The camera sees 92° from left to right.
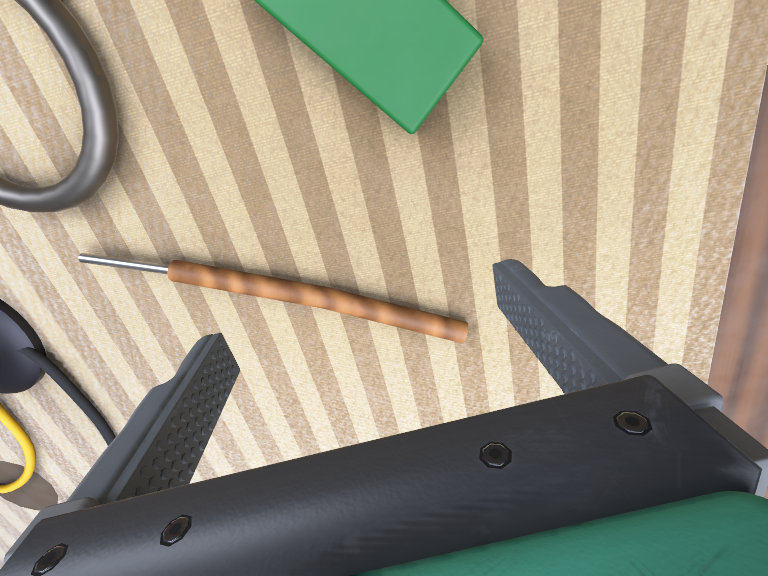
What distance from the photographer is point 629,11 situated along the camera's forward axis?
252 mm

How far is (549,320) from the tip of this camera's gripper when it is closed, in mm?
74

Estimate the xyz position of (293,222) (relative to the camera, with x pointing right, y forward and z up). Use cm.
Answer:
(-8.4, 34.3, 6.1)

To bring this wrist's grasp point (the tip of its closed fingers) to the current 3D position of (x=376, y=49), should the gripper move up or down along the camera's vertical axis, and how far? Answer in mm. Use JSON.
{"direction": "up", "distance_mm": 171}

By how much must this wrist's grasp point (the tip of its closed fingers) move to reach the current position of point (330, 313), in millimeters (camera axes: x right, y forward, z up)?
(-46, 233, -14)

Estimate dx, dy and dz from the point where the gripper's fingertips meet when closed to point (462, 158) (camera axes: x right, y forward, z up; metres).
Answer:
(0.074, 0.153, 0.119)

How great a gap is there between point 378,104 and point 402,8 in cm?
5.7

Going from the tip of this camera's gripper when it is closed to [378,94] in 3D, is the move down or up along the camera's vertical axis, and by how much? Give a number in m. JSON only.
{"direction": "up", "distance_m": 0.147}

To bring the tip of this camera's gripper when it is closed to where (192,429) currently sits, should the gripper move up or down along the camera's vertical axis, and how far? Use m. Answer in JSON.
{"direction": "down", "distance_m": 0.031}

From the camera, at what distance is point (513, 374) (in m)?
0.398

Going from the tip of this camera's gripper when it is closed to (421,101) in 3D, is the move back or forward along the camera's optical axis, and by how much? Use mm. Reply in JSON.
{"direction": "forward", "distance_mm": 106}

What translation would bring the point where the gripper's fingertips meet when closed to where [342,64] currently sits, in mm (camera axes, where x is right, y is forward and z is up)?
(-19, 100, 165)

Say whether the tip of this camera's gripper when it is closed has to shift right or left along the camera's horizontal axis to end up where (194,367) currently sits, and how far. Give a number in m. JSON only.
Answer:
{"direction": "left", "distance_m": 0.056}

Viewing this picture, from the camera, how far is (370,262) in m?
0.354

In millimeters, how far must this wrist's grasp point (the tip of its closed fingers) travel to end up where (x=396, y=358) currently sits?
260

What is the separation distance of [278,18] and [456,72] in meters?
0.123

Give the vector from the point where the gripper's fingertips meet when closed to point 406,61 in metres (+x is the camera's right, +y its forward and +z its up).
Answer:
(0.024, 0.096, 0.164)

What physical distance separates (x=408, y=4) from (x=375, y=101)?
5.9 centimetres

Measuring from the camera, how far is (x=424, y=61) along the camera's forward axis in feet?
0.809

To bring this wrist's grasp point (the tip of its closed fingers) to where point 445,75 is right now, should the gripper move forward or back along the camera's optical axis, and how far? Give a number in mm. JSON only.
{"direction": "forward", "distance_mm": 97}
